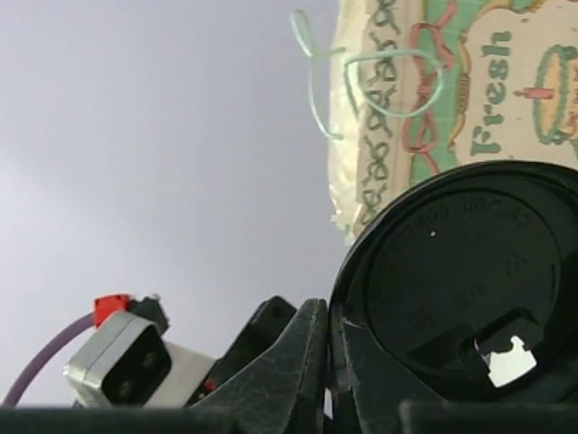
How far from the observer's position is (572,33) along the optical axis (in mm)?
377

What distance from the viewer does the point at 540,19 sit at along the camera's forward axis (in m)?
0.375

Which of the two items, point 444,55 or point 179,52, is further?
point 179,52

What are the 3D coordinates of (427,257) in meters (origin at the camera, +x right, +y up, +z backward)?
(0.038, -0.011, -0.153)

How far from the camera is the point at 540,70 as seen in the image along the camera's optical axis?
0.380 m

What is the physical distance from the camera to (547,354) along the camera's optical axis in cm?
16.3

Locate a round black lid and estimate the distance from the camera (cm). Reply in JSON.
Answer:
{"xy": [492, 277], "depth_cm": 15.7}

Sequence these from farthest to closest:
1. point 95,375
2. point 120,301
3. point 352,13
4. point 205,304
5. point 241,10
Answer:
1. point 205,304
2. point 241,10
3. point 352,13
4. point 120,301
5. point 95,375

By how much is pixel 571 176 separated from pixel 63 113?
0.670m

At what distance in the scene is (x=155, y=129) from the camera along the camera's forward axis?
71.7cm

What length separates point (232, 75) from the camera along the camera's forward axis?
2.309 feet

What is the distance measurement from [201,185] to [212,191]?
0.053 ft

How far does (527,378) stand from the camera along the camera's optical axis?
16.3 centimetres

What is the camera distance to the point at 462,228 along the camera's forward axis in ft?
0.498

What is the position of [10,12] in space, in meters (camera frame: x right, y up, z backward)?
(-0.316, 0.233, -0.678)

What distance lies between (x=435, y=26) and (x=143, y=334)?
26.2 cm

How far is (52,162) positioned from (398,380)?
712 millimetres

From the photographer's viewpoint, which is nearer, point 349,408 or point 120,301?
point 349,408
